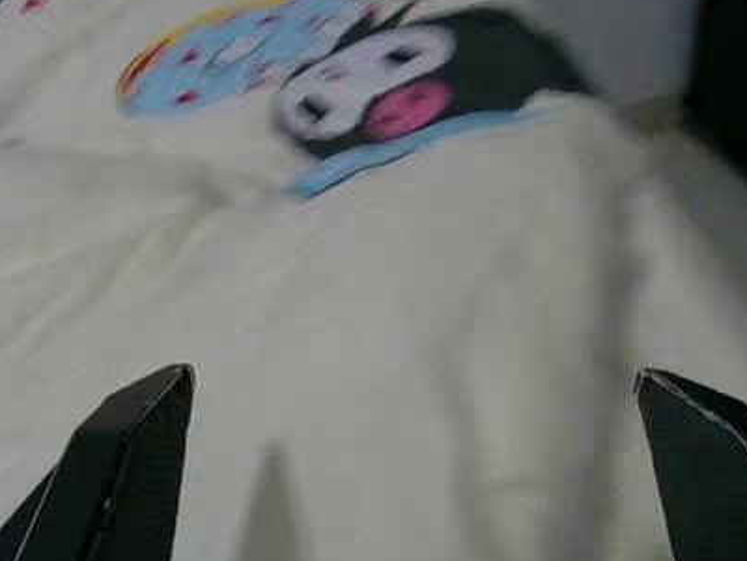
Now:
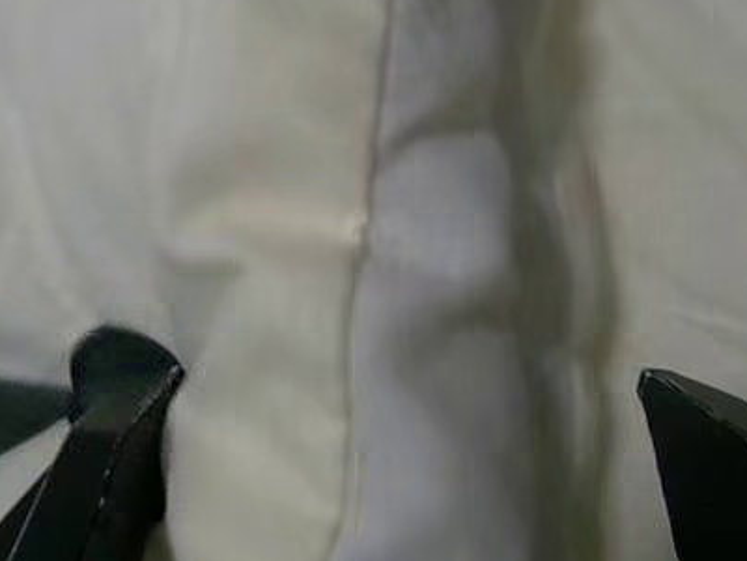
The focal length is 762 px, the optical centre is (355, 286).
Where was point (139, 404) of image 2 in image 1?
on the gripper
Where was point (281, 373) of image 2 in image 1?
out of view
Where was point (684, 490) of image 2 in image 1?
on the gripper
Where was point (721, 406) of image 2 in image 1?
on the gripper
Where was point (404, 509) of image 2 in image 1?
out of view
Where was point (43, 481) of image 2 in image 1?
on the gripper
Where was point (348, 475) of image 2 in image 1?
out of view
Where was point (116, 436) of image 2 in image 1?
on the gripper
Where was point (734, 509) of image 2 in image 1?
on the gripper
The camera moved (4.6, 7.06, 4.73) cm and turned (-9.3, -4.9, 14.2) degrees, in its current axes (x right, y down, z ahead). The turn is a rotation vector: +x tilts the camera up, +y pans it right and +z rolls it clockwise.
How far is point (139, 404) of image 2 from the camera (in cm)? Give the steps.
In image 1: it moves with the camera, so can't triangulate
Depth ~ 7.5 cm
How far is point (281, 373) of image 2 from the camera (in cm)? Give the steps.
In image 1: out of view, so can't triangulate
Depth ~ 8.7 cm
